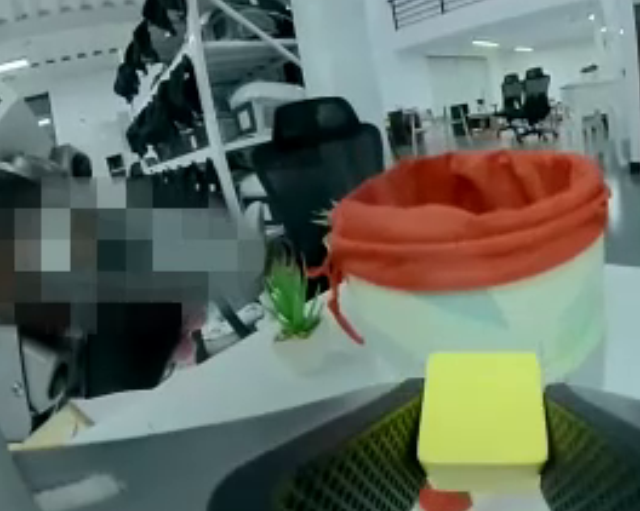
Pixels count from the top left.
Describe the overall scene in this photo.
A gripper with dark, mesh-patterned fingers holds a yellow block above a light-coloured table, near a pale container with a red fabric rim. A small green plant in a white pot stands next to the container. Behind it are a black office chair, shelves full of dark items, and a bright open room with more chairs.
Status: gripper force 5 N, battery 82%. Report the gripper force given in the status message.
The gripper force is 5 N.
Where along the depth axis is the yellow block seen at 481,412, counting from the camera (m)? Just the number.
0.096
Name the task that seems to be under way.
Probably putting a block into the container
